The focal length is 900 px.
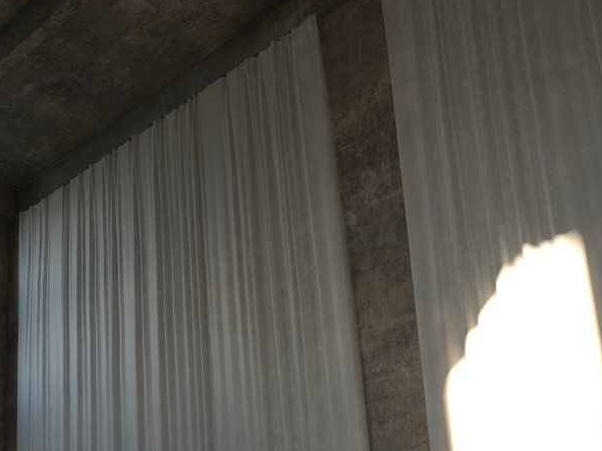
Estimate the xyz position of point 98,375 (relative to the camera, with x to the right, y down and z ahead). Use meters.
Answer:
(-3.17, 2.34, 14.01)

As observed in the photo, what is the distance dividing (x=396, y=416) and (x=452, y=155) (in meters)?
2.99

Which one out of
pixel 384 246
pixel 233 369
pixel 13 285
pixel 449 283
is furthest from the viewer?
pixel 13 285

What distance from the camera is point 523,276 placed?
356 inches

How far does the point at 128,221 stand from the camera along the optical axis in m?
14.5

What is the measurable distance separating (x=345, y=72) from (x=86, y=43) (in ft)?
13.8

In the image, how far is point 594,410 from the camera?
804 centimetres

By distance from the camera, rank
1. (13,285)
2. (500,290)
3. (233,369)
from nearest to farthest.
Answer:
(500,290)
(233,369)
(13,285)

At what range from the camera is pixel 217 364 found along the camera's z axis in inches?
474

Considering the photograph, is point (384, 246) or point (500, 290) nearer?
point (500, 290)

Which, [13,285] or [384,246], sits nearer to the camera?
[384,246]

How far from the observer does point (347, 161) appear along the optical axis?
1149 cm

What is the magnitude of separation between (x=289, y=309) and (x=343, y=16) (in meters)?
3.94

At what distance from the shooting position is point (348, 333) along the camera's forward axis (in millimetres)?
10511

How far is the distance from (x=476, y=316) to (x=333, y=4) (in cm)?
502

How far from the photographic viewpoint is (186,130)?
45.5 ft

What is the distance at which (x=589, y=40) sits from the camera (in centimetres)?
920

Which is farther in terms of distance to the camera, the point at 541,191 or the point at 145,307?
the point at 145,307

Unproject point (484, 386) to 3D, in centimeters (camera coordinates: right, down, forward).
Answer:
(189, 164, 900)

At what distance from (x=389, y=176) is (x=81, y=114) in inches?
263

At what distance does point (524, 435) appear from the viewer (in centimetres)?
845

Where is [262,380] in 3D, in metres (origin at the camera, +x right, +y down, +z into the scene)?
(-0.50, 1.96, 11.27)

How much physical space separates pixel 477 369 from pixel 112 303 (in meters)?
6.96
